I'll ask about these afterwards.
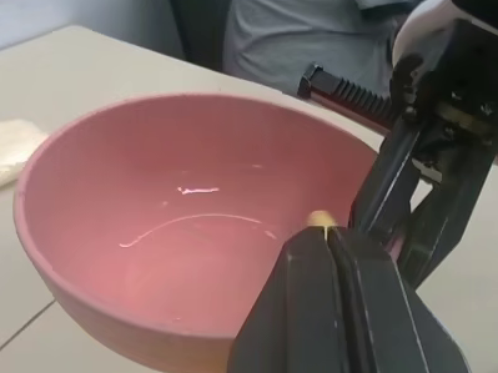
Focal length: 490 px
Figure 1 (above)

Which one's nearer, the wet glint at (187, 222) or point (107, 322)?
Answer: Point (107, 322).
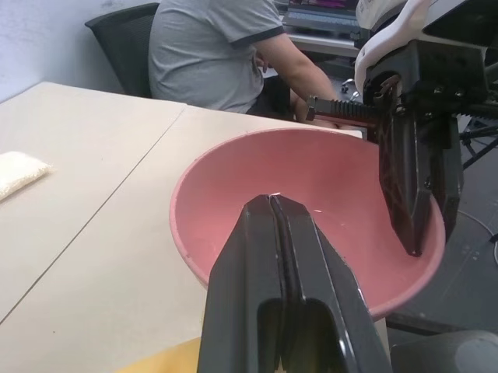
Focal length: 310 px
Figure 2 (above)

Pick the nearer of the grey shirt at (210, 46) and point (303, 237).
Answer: Point (303, 237).
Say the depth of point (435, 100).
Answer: 13.8 cm.
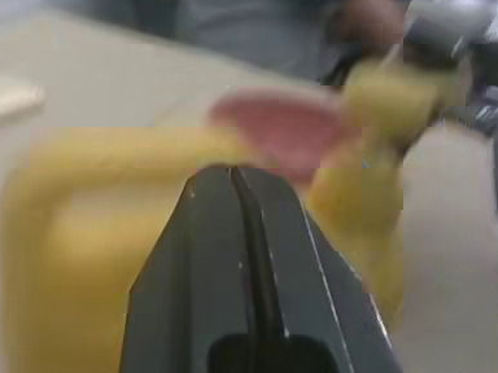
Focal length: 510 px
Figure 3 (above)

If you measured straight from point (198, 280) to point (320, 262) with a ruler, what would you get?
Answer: 1.7 cm.
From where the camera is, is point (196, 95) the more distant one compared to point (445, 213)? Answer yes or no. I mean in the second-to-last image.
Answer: Yes.
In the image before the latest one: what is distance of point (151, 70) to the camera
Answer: 85.1 cm.
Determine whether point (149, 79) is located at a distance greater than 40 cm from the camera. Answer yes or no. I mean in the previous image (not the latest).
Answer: Yes.
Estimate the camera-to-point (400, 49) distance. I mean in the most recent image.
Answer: 34.9 cm.
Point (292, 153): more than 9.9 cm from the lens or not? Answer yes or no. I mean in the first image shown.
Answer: Yes.
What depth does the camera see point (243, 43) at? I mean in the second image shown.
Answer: 80.6 cm.
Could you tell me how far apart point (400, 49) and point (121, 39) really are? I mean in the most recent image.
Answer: 62.2 cm.
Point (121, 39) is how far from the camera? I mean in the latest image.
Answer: 85.6 cm.
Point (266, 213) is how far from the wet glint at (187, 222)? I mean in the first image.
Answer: 3.4 cm.
